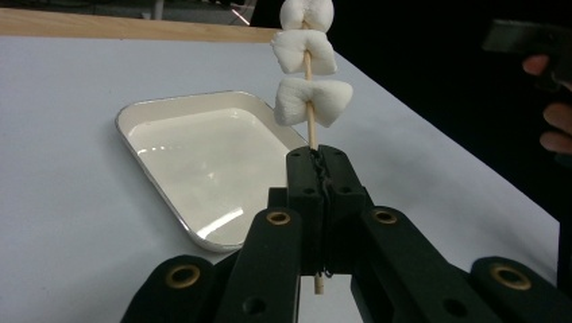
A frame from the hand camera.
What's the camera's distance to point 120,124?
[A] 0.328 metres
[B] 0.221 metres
[B]
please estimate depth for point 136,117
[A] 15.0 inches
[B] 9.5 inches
[B]
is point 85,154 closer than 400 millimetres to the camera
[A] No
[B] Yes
[B]
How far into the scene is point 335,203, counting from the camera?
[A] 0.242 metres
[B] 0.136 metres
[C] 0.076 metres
[C]
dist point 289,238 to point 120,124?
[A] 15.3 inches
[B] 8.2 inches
[B]
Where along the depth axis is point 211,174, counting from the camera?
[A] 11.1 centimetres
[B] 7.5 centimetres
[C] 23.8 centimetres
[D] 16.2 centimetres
[C]
